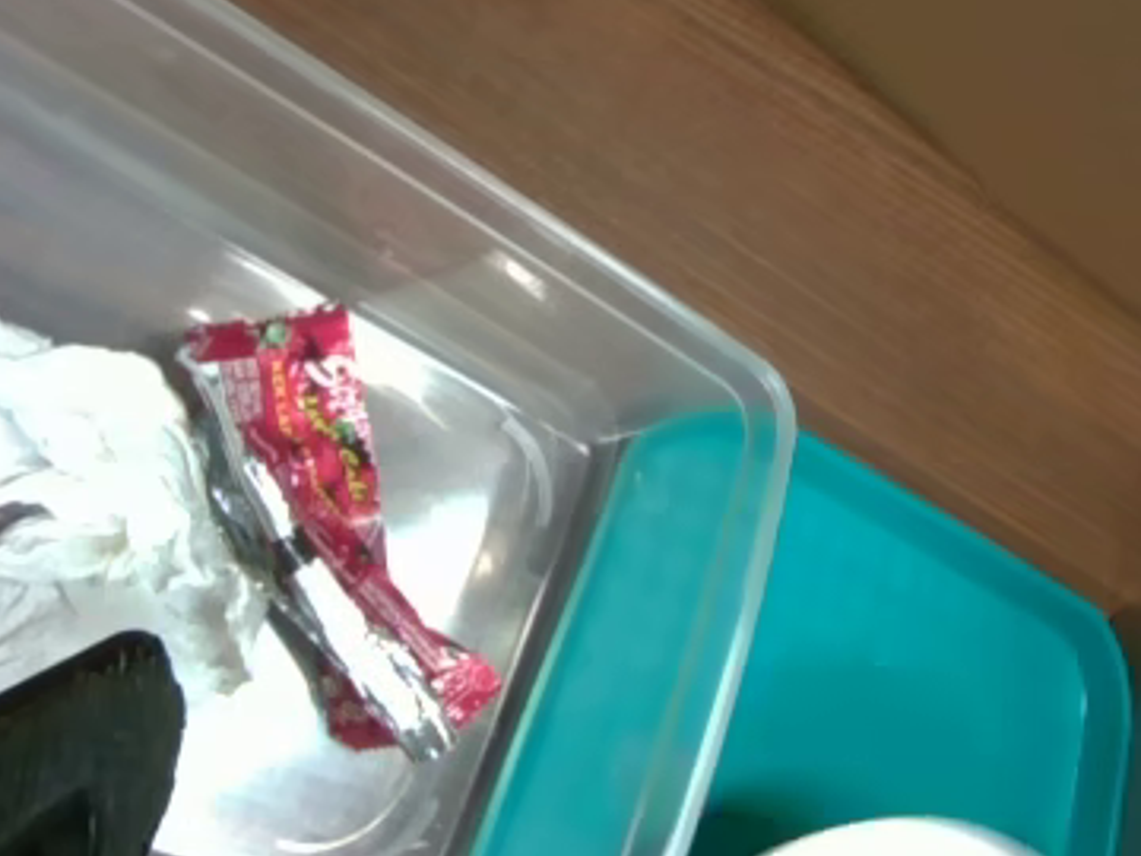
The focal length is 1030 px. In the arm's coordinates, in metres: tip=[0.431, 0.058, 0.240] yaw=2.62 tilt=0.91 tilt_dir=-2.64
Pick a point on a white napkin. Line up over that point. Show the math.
White napkin: pixel (55, 435)
Spot straight below the gripper: (200, 640)
Error right in the picture ≈ -0.042 m
Error up in the picture ≈ 0.052 m
Picture right, in the arm's axes = (cos(yaw), sin(yaw)) = (cos(2.62), sin(2.62)) = (-0.867, 0.498)
Picture up, in the arm's axes = (-sin(yaw), cos(yaw)) = (-0.498, -0.867)
Move = error right × picture right + error up × picture up = -0.042 × (-0.867, 0.498) + 0.052 × (-0.498, -0.867) = (0.011, -0.066) m
Goal = tip + move = (0.431, 0.058) + (0.011, -0.066) = (0.442, -0.008) m
Distance to move = √(0.011² + (-0.066)²) = 0.067 m
Lined up before moving (within 0.02 m)? 0.067 ≥ 0.02, so no
